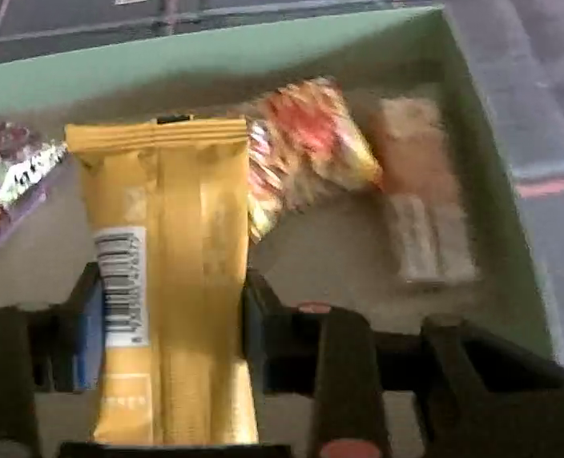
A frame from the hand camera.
Tell me how far into the scene the surface at x=119, y=259 sits, measured from the camera. Give it in centimetres. Round it. About 14 cm.
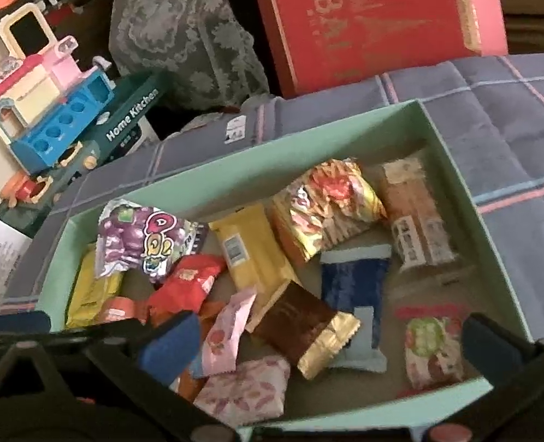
Tell me how far into the scene the surface at x=461, y=101 sits, measured from the camera. Give it in centimetres. Round it. About 38 cm.
